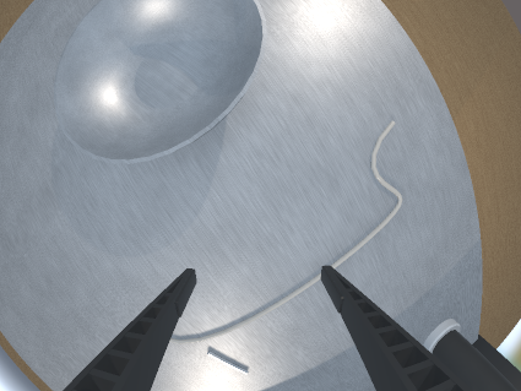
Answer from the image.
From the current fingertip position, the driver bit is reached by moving 1.7 in left, 7.4 in down and 3.7 in forward.
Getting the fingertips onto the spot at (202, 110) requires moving 1.9 in left, 4.3 in up and 3.4 in forward.
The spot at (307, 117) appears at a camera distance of 7.9 in.
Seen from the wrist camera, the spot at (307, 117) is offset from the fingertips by 1.9 in right.
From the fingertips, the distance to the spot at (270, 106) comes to 6.2 in.
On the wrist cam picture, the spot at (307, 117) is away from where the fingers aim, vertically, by 4.3 in up.
